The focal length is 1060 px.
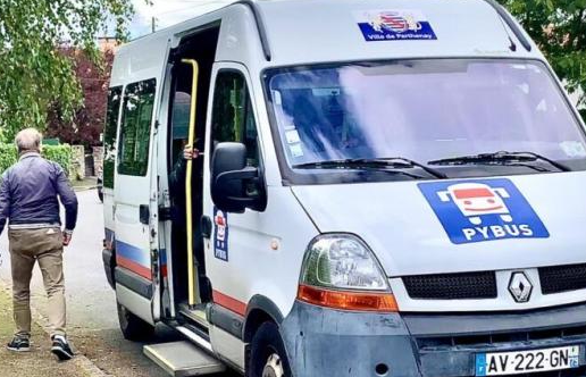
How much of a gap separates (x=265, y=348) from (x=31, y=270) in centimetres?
371

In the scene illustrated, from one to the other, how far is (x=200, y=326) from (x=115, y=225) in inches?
80.7

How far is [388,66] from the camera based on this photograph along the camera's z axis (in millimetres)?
6227

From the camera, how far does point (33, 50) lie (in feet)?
35.6

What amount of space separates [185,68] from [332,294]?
11.3 ft

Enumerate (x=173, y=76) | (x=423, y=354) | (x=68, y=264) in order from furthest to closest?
(x=68, y=264), (x=173, y=76), (x=423, y=354)

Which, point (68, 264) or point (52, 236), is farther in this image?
point (68, 264)

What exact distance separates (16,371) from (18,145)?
191 centimetres

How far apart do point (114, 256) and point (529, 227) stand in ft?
16.2

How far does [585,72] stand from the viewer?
18.2 meters

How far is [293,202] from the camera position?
18.1 feet

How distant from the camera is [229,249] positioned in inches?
250

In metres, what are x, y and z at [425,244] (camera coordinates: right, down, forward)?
(0.64, 0.27, 5.16)

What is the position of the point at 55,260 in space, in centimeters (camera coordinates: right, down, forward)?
(-196, 59, 866)

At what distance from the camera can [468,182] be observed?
5.56 metres

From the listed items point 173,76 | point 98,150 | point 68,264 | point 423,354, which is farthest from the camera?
point 98,150

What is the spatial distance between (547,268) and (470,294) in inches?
17.0

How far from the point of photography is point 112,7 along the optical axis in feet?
39.7

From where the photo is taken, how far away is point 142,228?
8.12 m

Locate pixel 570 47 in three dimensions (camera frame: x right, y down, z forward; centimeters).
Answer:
(512, -261, 1984)

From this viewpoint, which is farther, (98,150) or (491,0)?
(98,150)

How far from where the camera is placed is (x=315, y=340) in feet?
17.2

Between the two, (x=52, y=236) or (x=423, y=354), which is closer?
(x=423, y=354)
